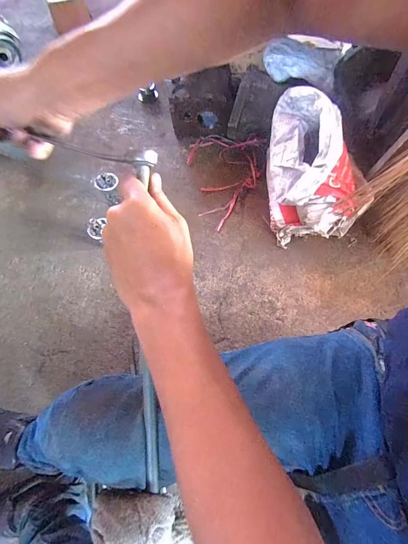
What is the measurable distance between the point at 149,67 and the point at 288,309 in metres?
0.642

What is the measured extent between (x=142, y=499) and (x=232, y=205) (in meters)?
0.809

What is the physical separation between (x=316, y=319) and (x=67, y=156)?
102.2 cm

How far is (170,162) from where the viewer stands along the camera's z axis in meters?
1.052

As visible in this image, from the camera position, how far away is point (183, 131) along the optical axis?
1056mm

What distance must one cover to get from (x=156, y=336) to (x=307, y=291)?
665mm

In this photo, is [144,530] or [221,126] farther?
[221,126]

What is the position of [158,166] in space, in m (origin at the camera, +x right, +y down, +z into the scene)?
(-0.170, -0.395, 1.040)

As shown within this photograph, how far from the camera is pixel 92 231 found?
81.3cm

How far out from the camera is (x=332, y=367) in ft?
1.151

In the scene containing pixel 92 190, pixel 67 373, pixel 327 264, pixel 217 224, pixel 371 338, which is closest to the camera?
pixel 371 338

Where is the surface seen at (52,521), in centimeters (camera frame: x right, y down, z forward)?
(-26.1, 42.9, 47.5)

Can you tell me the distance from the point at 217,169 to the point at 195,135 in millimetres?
178

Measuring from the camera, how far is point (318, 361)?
1.174 feet

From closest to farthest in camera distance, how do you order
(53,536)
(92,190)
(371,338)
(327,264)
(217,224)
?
1. (371,338)
2. (53,536)
3. (327,264)
4. (217,224)
5. (92,190)

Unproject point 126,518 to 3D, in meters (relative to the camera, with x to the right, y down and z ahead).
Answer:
(-0.069, 0.220, 0.246)

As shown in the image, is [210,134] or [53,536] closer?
[53,536]

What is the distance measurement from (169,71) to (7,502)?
0.788 meters

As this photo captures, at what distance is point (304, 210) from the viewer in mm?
763

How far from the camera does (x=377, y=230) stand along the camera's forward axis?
0.805 metres

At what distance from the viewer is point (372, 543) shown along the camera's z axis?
297 millimetres

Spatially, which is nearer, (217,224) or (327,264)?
(327,264)

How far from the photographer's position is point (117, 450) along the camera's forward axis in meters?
0.262
